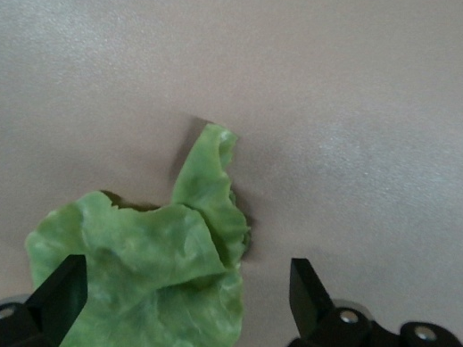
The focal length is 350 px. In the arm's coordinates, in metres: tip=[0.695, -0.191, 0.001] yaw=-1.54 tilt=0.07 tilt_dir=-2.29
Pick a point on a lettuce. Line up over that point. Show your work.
Lettuce: at (150, 275)
Going straight down, the gripper lands at: (188, 274)
Gap right in the image ≈ -0.018 m
Gap up in the image ≈ 0.004 m
Image right, in the arm's axes = (cos(yaw), sin(yaw)) = (cos(-1.54), sin(-1.54)) = (0.031, -1.000)
Image up, in the arm's axes = (-sin(yaw), cos(yaw)) = (1.000, 0.031)
Move = gap right × image right + gap up × image up = -0.018 × (0.031, -1.000) + 0.004 × (1.000, 0.031) = (0.003, 0.018) m
Goal = tip + move = (0.695, -0.191) + (0.003, 0.018) = (0.698, -0.173) m
Length of the move = √(0.003² + 0.018²) = 0.018 m
Already lined up (within 0.02 m)? 0.018 < 0.02, so yes
